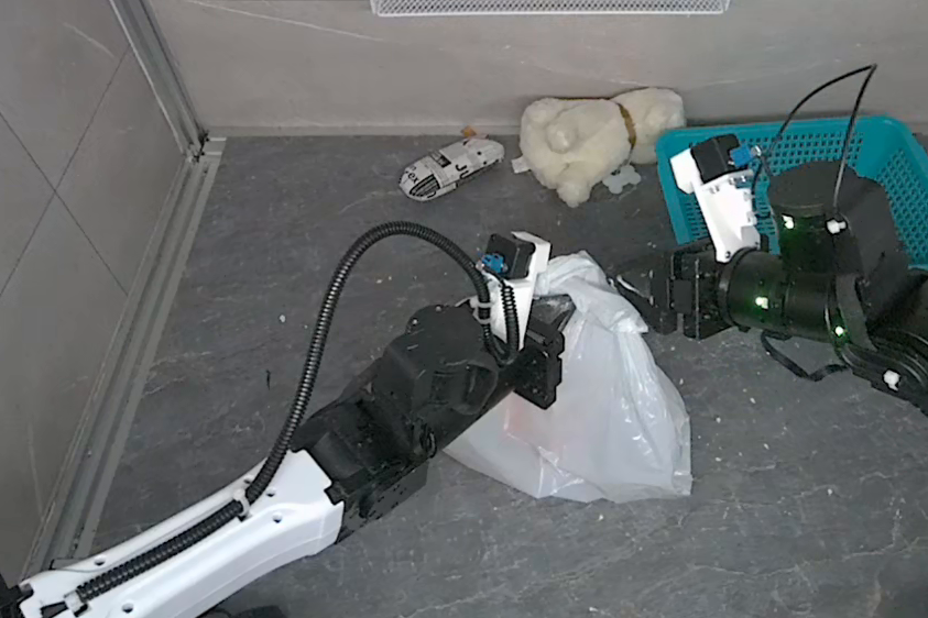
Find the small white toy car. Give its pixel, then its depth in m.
(434, 174), 1.130 m
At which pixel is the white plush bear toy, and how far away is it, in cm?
(570, 145), 106.5 cm
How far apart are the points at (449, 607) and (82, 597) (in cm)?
45.5
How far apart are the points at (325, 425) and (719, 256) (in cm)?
31.3
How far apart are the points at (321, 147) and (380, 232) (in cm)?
69.7
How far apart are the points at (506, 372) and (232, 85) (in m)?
0.778
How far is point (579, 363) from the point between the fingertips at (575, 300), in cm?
6.5
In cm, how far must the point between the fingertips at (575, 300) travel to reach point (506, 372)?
12.3
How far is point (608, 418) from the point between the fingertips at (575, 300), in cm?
13.7
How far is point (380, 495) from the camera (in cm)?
55.5
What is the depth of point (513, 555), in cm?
84.1
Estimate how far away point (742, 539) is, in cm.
85.1
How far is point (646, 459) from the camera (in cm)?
78.3
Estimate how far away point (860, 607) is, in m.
0.810
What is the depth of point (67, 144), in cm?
96.6
